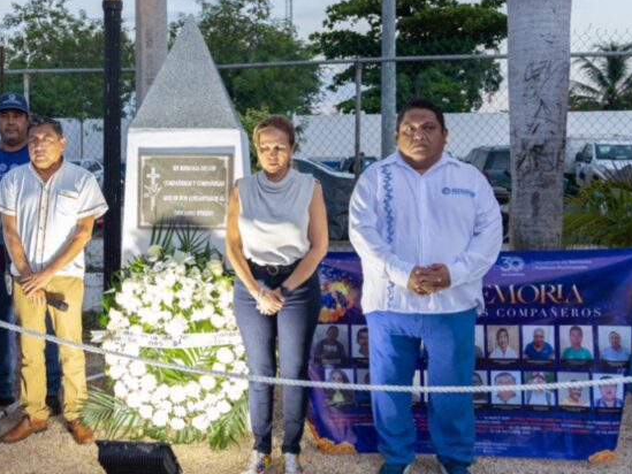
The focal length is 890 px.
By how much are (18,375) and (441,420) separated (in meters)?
2.74

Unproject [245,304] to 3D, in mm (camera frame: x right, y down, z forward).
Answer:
(-342, 324, 4319)

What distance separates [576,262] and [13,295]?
3.05 meters

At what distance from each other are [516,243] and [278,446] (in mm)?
2168

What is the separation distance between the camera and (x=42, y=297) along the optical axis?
4.71 m

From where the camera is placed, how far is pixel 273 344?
4.39 meters

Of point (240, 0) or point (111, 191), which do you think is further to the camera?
point (240, 0)

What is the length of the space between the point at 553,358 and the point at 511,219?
1478 mm

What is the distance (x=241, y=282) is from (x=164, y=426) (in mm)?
1035

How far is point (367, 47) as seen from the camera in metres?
28.1

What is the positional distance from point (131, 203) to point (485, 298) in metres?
2.20

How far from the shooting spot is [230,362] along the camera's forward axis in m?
4.85

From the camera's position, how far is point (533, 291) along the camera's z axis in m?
4.83

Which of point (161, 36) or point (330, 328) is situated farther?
point (161, 36)

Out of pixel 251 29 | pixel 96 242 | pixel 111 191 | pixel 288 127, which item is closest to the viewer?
pixel 288 127

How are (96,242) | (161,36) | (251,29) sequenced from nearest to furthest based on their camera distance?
1. (161,36)
2. (96,242)
3. (251,29)

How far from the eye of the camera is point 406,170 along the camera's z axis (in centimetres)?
432

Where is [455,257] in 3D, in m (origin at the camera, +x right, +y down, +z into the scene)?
(0.64, 0.09, 4.24)

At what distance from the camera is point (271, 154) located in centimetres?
424

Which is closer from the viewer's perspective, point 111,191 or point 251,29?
point 111,191

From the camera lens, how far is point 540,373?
4.87 metres

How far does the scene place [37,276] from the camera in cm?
464

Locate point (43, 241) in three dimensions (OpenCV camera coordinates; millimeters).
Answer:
(-1471, 24, 4704)
